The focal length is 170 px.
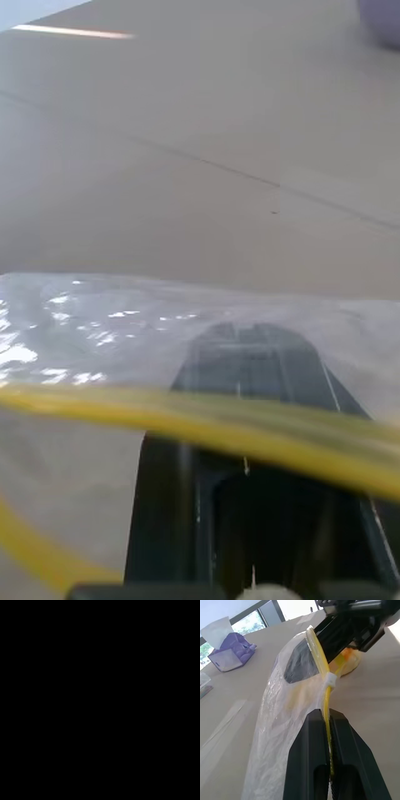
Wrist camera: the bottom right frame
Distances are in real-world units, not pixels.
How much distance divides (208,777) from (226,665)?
353 millimetres

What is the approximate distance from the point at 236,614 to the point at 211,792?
101.6cm

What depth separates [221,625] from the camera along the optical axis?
1.598 feet

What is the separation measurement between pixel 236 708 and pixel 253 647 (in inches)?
10.91

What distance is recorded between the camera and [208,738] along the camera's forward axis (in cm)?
28.2

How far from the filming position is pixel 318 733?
7.0 centimetres

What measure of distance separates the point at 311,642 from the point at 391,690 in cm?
12.6

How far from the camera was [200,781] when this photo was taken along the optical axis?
21.7cm

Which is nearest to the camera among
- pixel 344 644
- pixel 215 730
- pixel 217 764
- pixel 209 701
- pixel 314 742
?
pixel 314 742

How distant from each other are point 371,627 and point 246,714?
23.1 cm

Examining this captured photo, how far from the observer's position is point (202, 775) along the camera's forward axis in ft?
0.736

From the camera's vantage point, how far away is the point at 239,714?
0.298 metres

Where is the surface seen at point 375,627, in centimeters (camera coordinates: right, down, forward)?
(7.2, -6.9, 15.4)

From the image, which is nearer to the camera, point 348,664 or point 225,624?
point 348,664

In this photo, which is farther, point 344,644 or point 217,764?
point 217,764

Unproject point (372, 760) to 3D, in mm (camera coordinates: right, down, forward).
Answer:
(28, 23, 61)

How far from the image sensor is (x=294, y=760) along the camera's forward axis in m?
0.063

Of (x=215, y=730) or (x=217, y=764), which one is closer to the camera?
(x=217, y=764)

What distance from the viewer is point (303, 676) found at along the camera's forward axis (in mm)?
145

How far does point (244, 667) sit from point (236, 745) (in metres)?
0.291

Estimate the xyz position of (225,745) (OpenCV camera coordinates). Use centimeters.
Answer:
(-11.1, 6.9, 25.0)

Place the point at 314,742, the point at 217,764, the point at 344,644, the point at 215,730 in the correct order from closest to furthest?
the point at 314,742, the point at 344,644, the point at 217,764, the point at 215,730

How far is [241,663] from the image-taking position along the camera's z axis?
475 millimetres
